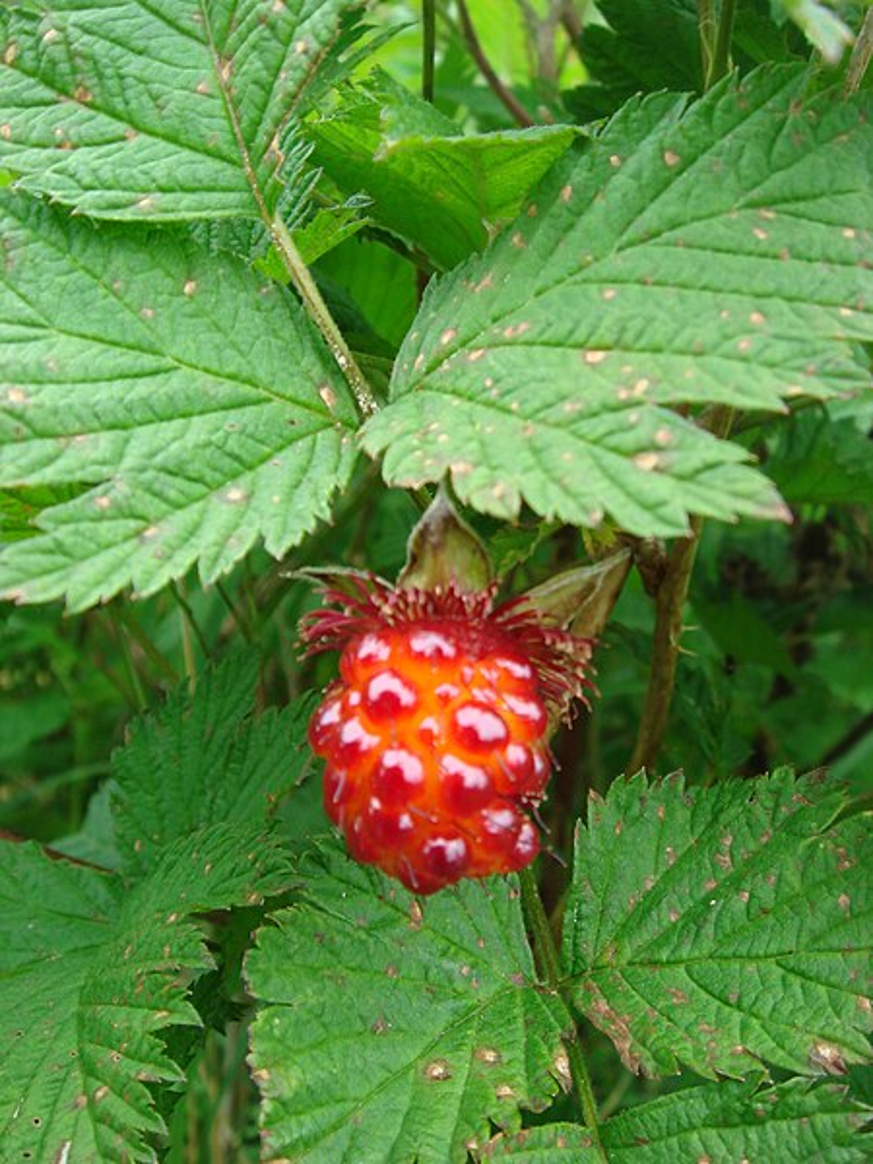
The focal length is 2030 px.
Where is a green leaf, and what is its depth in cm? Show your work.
Location: (431, 167)
Edges: (307, 134), (526, 193)
Apparent span = sqrt((526 - 307)^2 + (193 - 134)^2) = 227 px
True span: about 1.9 cm
Distance from the camera = focal length * true span / apparent span = 2030 * 1.9 / 227 = 17.0 cm
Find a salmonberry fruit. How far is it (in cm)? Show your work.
Location: (439, 726)
Edges: (435, 590), (443, 885)
Apparent span = sqrt((443 - 435)^2 + (885 - 590)^2) = 295 px
True span: about 2.1 cm
Distance from the camera = focal length * true span / apparent span = 2030 * 2.1 / 295 = 14.5 cm
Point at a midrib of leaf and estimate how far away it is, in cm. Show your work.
Location: (652, 239)
Edges: (420, 379), (839, 127)
Apparent span = sqrt((839 - 420)^2 + (379 - 127)^2) = 489 px
True span: about 3.7 cm
Distance from the camera = focal length * true span / apparent span = 2030 * 3.7 / 489 = 15.4 cm
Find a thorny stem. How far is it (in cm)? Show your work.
Location: (670, 627)
Edges: (635, 771), (720, 406)
Apparent span = sqrt((720 - 635)^2 + (771 - 406)^2) = 375 px
True span: about 3.4 cm
Distance from the camera = focal length * true span / apparent span = 2030 * 3.4 / 375 = 18.4 cm
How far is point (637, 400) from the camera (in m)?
0.14
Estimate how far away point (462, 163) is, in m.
0.16
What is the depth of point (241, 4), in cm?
16.8
